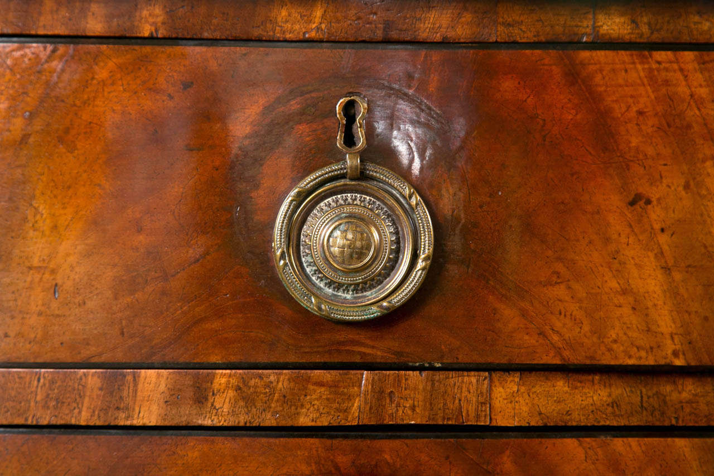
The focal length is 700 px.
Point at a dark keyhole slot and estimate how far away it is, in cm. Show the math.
Pixel: (350, 122)
Edges: (349, 147), (351, 99)
Size in pixels = √((351 − 349)² + (147 − 99)²) = 48 px
Physical size ≈ 1.6 cm
Distance = focal length × physical size ÷ size in pixels = 700 × 1.6 ÷ 48 = 23.3 cm
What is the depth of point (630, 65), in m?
0.239
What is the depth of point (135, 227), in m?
0.239
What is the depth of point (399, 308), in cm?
23.9
